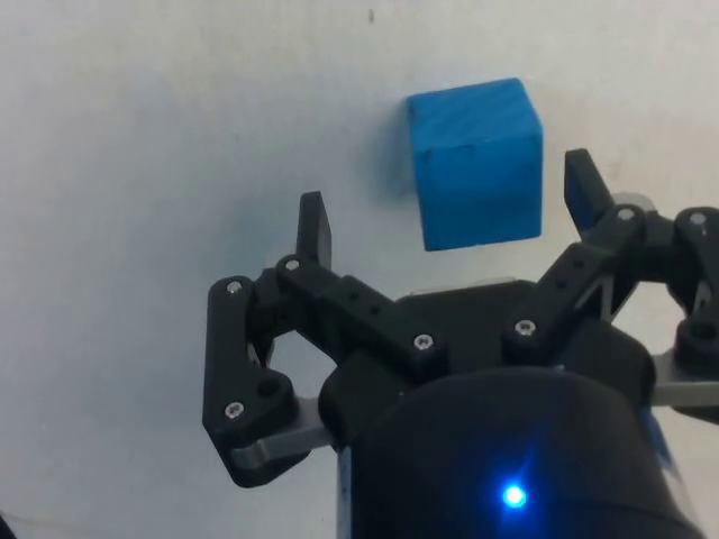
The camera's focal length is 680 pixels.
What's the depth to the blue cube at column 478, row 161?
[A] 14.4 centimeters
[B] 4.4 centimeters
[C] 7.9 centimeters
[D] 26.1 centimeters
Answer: [D]
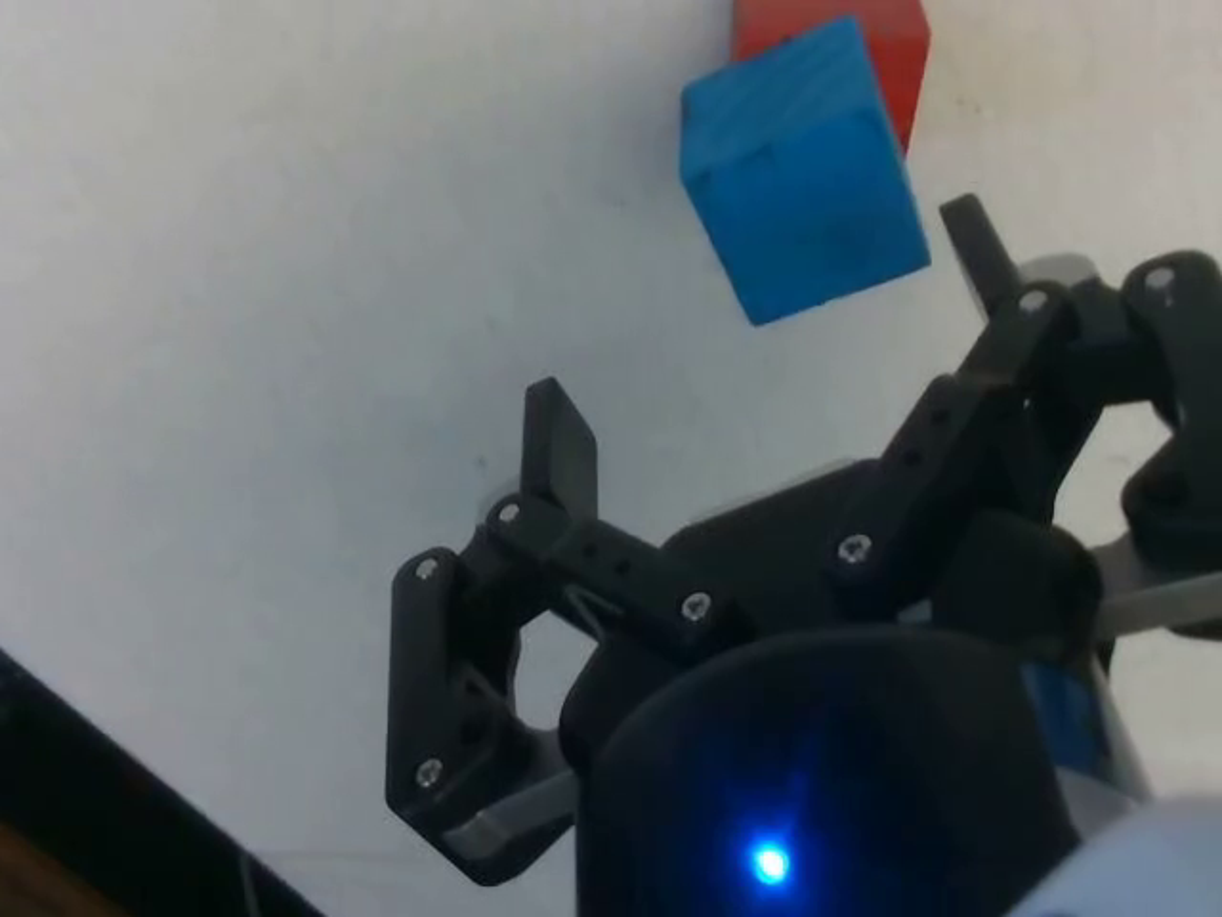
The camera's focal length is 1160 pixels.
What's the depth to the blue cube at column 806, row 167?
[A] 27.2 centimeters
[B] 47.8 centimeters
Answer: [A]
